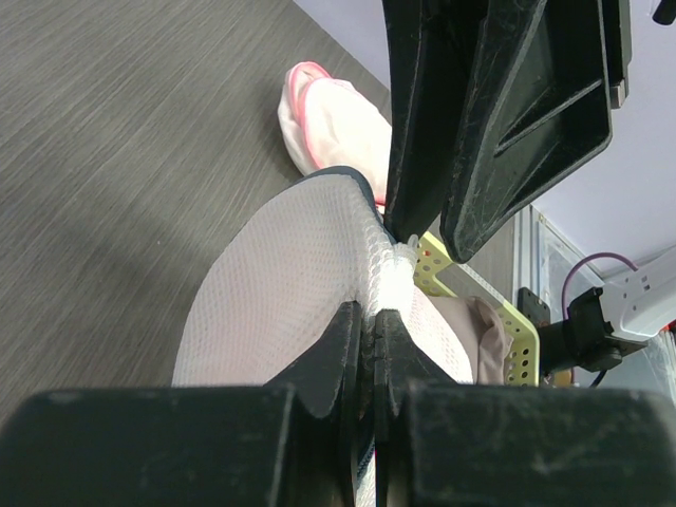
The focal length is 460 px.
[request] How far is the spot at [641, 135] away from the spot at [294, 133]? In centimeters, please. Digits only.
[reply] 54.6
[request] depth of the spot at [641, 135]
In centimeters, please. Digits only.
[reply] 66.2
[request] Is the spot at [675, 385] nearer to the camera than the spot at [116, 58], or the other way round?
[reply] spot at [116, 58]
